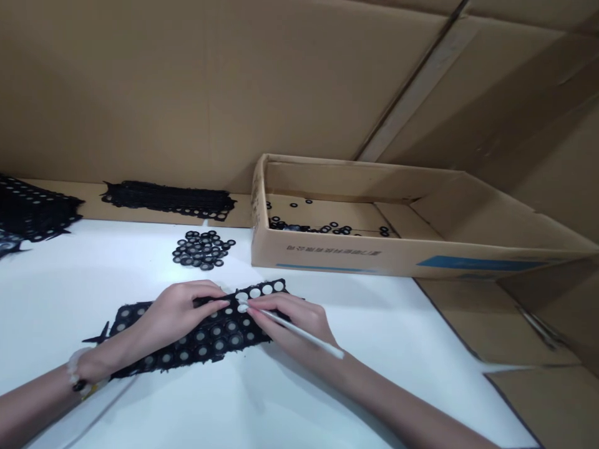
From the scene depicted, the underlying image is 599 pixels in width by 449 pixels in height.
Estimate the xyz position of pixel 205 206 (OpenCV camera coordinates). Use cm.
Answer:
(-23.5, -6.1, 45.4)

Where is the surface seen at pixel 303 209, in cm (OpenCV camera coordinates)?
(0.6, -5.1, 53.4)

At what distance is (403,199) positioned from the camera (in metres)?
0.66

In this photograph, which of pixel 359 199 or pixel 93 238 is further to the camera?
pixel 359 199

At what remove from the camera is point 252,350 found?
0.26 m

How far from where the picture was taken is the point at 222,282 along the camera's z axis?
1.053ft

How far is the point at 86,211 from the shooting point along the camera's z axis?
12.84 inches

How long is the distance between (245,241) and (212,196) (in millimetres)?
209

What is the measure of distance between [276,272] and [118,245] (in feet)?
1.04

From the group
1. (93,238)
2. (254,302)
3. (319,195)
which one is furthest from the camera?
(319,195)

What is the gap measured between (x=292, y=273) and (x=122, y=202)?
449 millimetres

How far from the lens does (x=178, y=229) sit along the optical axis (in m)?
0.38

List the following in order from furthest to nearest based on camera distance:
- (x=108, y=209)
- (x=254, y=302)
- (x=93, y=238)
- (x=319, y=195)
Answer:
1. (x=319, y=195)
2. (x=108, y=209)
3. (x=93, y=238)
4. (x=254, y=302)

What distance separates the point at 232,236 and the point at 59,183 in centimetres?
46.5

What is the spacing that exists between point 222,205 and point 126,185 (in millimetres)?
262

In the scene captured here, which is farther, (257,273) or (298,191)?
(298,191)

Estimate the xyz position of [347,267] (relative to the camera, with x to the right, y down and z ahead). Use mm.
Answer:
(83, 107, 403)

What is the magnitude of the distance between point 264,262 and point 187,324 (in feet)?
0.57

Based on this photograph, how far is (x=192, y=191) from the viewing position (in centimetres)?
48.5

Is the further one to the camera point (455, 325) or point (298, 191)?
point (298, 191)

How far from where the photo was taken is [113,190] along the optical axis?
0.39 meters

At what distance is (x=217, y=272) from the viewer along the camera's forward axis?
0.33 metres

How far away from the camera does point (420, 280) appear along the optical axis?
47.6cm
